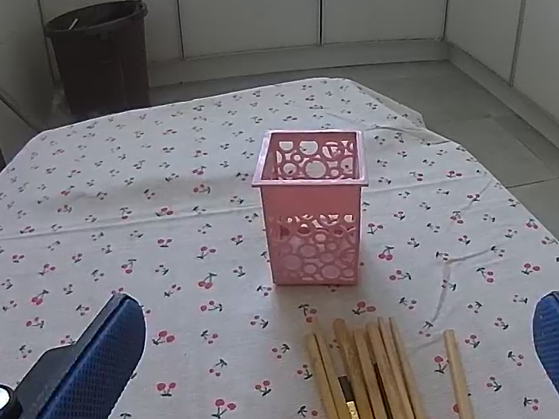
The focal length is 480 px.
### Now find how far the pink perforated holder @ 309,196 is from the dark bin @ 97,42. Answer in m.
0.842 meters

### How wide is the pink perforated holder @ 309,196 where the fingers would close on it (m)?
0.067 meters

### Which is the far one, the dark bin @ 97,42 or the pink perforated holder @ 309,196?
The dark bin

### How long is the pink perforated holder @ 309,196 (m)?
0.120 meters

